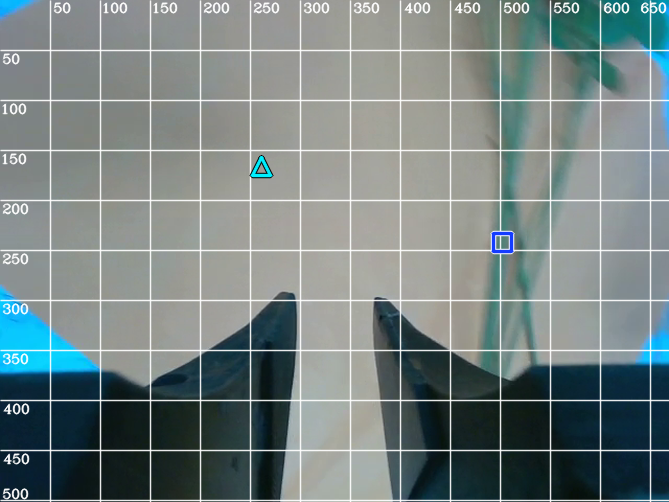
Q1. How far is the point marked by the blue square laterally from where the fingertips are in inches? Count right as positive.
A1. +5.5

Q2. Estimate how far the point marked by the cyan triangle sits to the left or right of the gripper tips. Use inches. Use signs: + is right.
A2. -1.6

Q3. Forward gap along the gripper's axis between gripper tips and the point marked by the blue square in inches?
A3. 5.7

